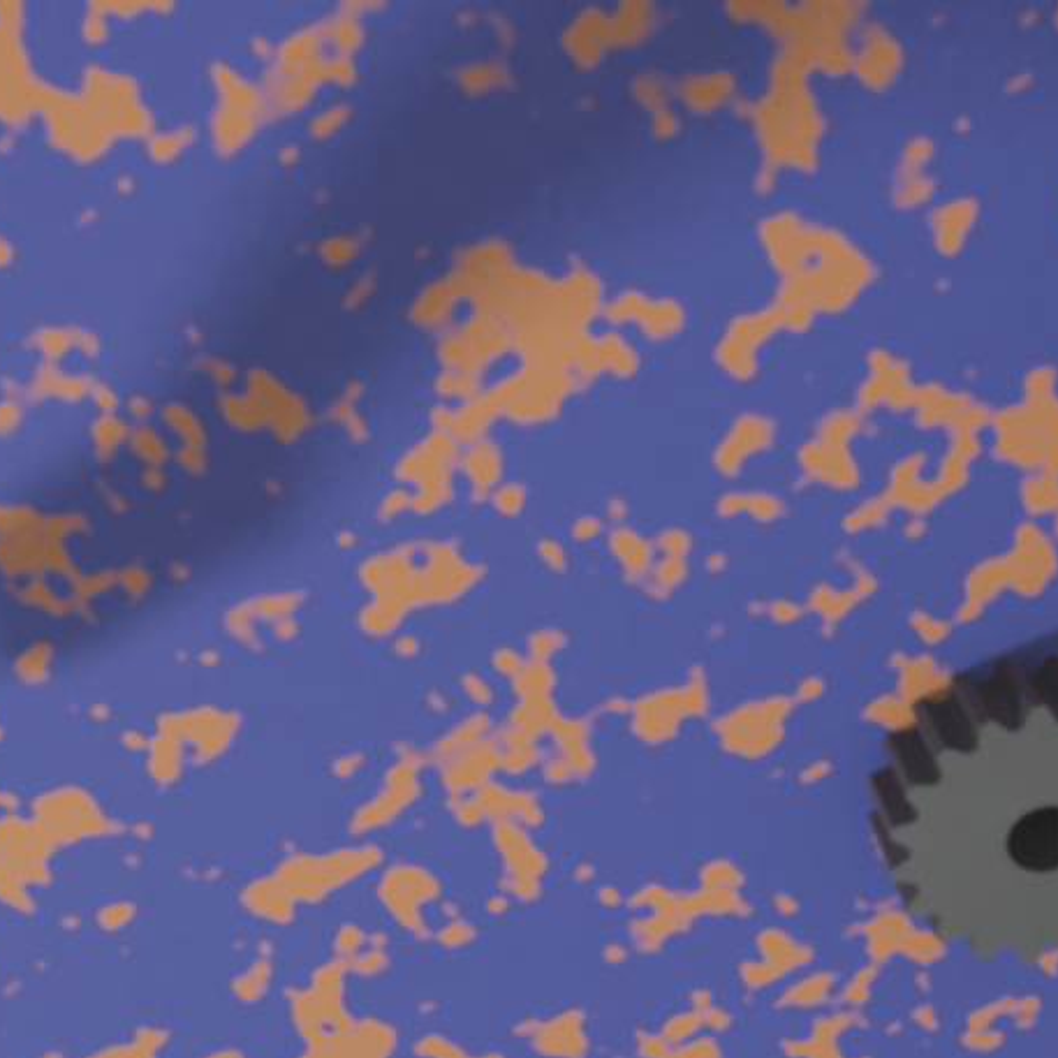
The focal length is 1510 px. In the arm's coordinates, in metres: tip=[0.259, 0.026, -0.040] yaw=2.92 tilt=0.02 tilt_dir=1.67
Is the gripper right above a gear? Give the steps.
Gear: at (1022, 767)
Going straight down, the gripper lands at: (369, 768)
Offset right in the picture ≈ 0.054 m
Offset up in the picture ≈ 0.005 m
Picture right, in the arm's axes = (cos(yaw), sin(yaw)) = (cos(2.92), sin(2.92)) = (-0.976, 0.220)
Picture up, in the arm's axes = (-sin(yaw), cos(yaw)) = (-0.220, -0.976)
Move = offset right × picture right + offset up × picture up = 0.054 × (-0.976, 0.220) + 0.005 × (-0.220, -0.976) = (-0.054, 0.007) m
Target = tip + move = (0.259, 0.026) + (-0.054, 0.007) = (0.205, 0.033) m
Distance to move = √((-0.054)² + 0.007²) = 0.054 m
Lined up (within 0.02 m)? 0.054 ≥ 0.02, so no
